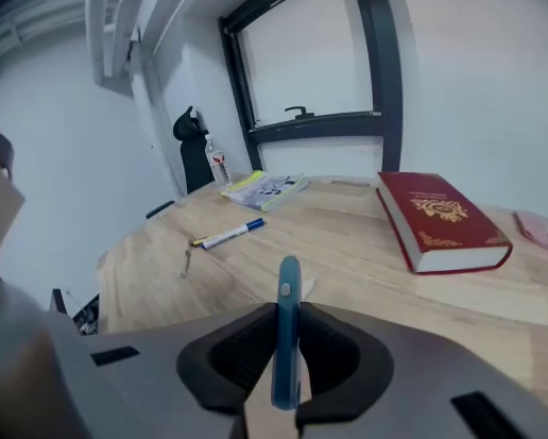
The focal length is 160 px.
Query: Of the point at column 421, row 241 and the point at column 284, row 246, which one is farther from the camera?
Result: The point at column 284, row 246.
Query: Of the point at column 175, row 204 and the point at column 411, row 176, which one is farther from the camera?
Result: The point at column 175, row 204.
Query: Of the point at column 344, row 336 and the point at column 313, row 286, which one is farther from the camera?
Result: The point at column 313, row 286.
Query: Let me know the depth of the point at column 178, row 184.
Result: 139.9 cm.
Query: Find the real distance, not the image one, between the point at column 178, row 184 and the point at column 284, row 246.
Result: 148.6 cm.
